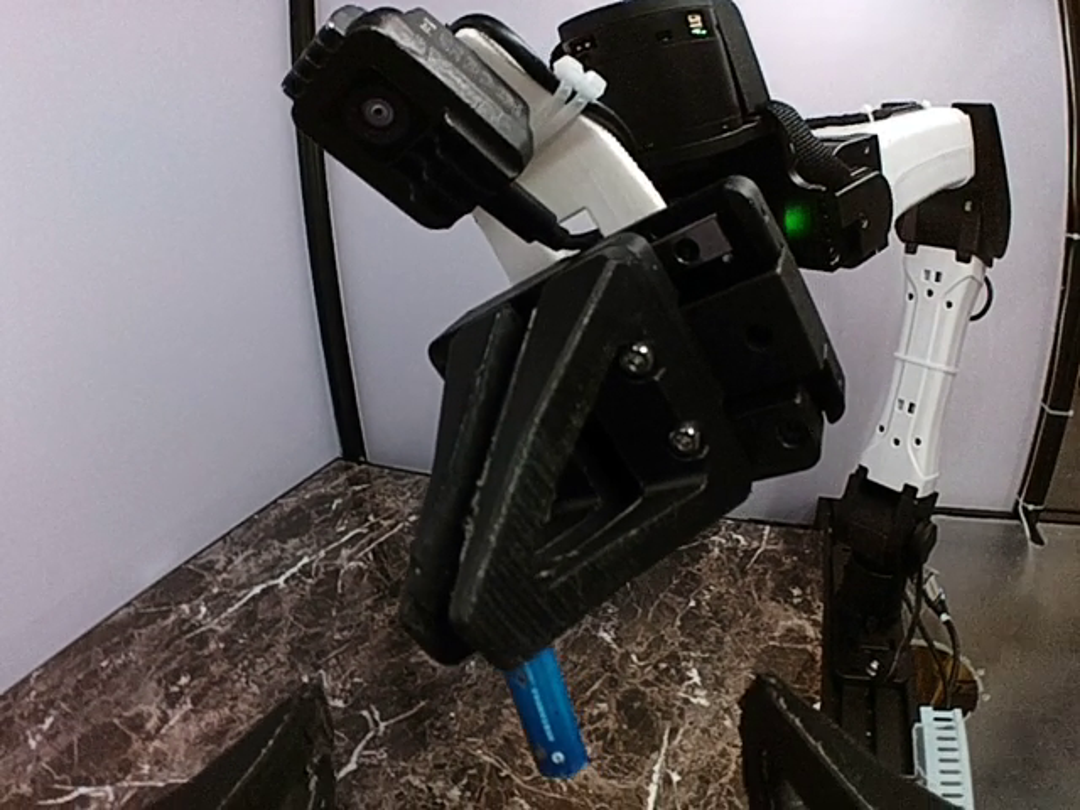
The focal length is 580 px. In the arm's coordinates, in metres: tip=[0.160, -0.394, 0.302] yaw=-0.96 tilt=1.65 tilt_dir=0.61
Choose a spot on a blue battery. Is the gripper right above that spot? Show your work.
Blue battery: pixel (537, 687)
Going straight down, the gripper lands at: (539, 713)
Offset right in the picture ~ 0.000 m
Offset up in the picture ~ 0.004 m
Picture right, in the arm's axes = (cos(yaw), sin(yaw)) = (cos(-0.96), sin(-0.96)) = (0.574, -0.819)
Picture up, in the arm's axes = (-sin(yaw), cos(yaw)) = (0.819, 0.574)
Move = offset right * picture right + offset up * picture up = 0.000 * (0.574, -0.819) + 0.004 * (0.819, 0.574) = (0.003, 0.002) m
New position = tip + move = (0.160, -0.394) + (0.003, 0.002) = (0.163, -0.392) m
Distance to move = sqrt(0.003**2 + 0.002**2) = 0.004 m
Lined up (within 0.02 m)? 0.004 < 0.02, so yes
